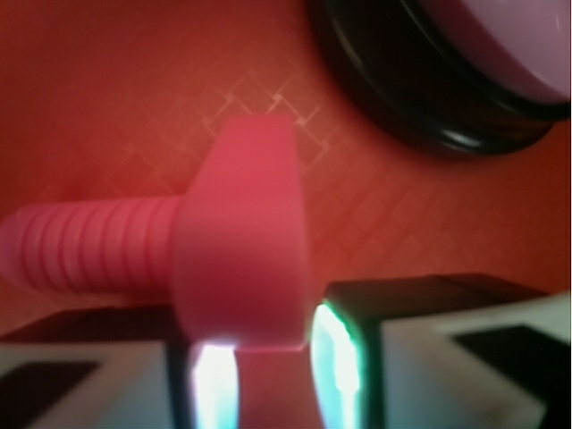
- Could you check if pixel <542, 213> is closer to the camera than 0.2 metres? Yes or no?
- yes
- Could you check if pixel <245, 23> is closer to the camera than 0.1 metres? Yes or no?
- yes
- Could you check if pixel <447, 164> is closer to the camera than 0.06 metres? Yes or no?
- no
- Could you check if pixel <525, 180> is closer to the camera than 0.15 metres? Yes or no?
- yes
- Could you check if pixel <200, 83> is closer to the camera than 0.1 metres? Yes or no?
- yes
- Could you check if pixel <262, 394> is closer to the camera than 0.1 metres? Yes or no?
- yes
